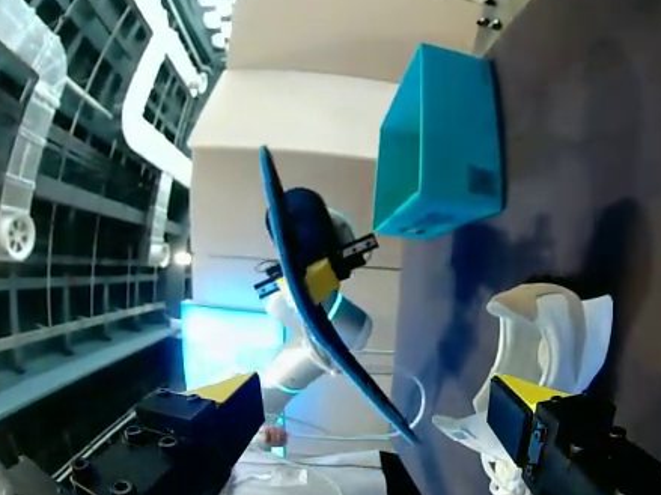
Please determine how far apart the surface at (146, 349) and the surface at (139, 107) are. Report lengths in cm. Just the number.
437.5

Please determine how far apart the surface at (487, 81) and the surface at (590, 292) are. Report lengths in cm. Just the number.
40.9

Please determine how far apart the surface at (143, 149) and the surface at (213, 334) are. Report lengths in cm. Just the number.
417.6

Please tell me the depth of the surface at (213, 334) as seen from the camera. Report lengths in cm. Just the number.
173.1

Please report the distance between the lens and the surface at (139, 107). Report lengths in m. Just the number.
3.922

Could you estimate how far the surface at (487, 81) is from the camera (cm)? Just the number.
46.0

